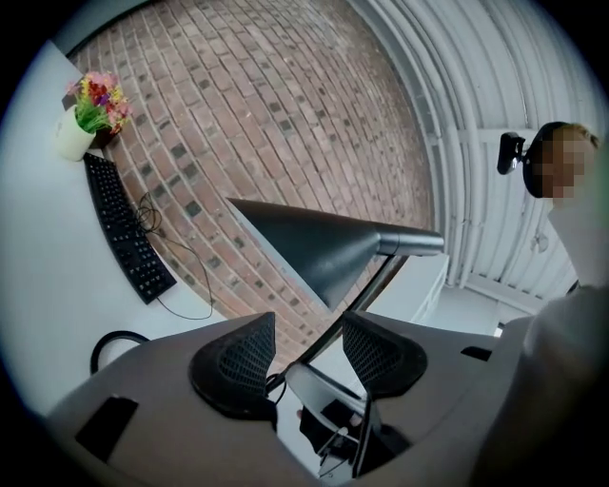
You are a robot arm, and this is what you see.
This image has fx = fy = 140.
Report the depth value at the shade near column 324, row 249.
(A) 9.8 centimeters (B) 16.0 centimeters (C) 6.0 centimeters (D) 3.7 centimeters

(A) 9.8 centimeters

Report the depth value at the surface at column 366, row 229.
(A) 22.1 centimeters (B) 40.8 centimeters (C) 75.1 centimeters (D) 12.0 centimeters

(D) 12.0 centimeters

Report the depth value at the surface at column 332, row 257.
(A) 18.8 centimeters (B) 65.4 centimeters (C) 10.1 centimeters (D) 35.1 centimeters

(C) 10.1 centimeters

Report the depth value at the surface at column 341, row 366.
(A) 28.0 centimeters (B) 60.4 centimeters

(B) 60.4 centimeters

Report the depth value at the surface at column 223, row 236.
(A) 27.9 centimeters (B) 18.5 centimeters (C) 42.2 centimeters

(C) 42.2 centimeters

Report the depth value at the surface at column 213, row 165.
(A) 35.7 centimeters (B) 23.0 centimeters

(A) 35.7 centimeters

